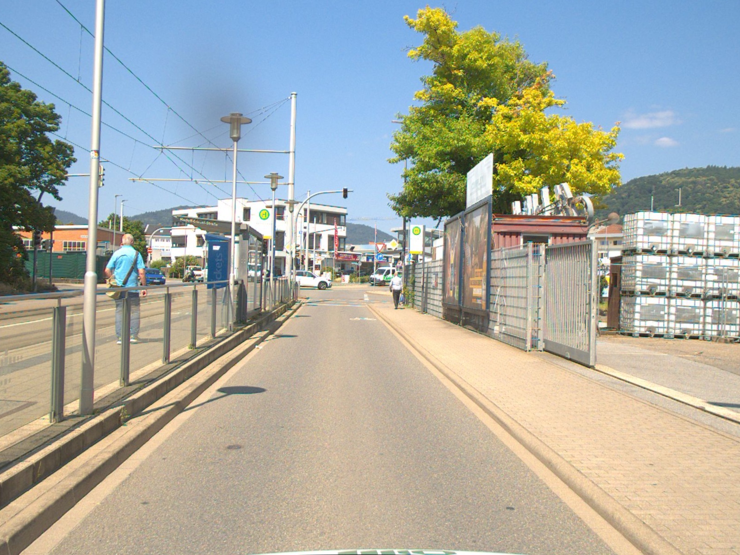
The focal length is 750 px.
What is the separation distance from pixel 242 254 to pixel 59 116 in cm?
2899

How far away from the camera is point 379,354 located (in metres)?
14.9

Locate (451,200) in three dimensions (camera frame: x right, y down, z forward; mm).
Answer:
(3687, -3338, 34021)

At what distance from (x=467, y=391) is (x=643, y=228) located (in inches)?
518

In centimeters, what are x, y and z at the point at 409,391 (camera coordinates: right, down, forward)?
(54, 148, 1025)

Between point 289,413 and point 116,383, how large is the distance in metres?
1.97

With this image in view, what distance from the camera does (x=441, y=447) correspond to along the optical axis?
682 cm

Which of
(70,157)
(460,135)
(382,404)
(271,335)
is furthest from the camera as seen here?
(70,157)

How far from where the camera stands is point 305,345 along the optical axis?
1687cm

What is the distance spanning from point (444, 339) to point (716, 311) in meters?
8.88

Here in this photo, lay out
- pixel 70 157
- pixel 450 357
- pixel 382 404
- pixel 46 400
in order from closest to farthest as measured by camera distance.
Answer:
pixel 46 400
pixel 382 404
pixel 450 357
pixel 70 157

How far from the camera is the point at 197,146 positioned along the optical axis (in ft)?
125

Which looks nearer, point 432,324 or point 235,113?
point 235,113

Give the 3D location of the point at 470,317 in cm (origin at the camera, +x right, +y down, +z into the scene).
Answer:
(284, 106, 2115)

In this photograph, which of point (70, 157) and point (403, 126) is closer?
point (403, 126)

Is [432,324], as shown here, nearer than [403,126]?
Yes

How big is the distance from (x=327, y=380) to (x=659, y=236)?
13.8 meters

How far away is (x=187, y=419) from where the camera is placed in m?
7.94

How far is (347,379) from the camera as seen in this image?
11.3 m

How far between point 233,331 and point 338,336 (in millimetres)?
3699

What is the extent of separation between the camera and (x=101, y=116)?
6643 mm

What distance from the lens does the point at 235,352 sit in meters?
13.9

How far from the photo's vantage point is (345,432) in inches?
291
